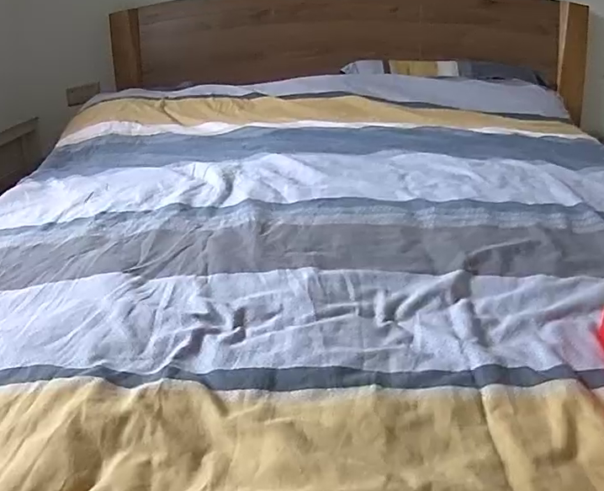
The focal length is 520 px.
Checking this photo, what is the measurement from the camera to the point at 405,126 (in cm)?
141.1

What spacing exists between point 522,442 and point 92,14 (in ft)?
7.387

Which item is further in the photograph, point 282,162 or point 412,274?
point 282,162

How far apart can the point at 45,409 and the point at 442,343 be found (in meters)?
0.358

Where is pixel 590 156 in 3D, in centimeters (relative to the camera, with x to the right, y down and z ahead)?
(71.4, -26.8, 116.7)

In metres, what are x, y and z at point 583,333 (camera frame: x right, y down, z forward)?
(0.276, 0.074, 0.451)

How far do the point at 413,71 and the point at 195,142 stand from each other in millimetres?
906

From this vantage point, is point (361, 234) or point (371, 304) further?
point (361, 234)

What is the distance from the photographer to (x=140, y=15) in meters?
1.908

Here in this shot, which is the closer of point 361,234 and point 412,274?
point 412,274

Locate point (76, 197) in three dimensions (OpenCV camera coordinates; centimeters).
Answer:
(-46.4, -12.1, 100.4)

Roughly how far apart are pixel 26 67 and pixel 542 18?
2.142 metres

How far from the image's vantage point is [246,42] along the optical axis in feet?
6.292

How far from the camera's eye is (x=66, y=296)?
0.572m

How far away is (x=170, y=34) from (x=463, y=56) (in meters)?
1.126

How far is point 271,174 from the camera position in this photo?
0.986 m

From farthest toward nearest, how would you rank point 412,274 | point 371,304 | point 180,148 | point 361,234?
1. point 180,148
2. point 361,234
3. point 412,274
4. point 371,304

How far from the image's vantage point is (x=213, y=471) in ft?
1.054

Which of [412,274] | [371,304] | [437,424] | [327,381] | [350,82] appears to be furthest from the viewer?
[350,82]

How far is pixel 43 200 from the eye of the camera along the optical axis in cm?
102.2

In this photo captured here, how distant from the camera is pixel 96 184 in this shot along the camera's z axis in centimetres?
108.2

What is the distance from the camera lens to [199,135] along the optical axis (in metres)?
1.430

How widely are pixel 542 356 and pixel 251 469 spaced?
0.903ft
